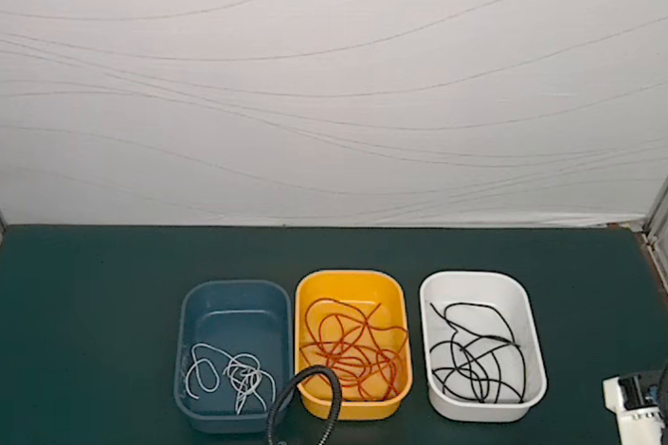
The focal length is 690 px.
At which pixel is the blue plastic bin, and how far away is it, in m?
(236, 339), 1.082 m
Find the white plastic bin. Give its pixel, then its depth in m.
(485, 361), 1.048 m
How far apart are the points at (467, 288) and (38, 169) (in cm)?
73.4
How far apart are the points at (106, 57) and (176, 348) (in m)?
0.440
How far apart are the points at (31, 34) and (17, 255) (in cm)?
39.5
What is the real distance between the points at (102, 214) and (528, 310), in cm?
74.3
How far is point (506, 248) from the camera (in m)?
1.230
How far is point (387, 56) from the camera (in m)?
0.999
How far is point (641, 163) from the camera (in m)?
1.169
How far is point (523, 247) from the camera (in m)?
1.234
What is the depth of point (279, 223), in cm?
128.0
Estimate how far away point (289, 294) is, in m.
1.058
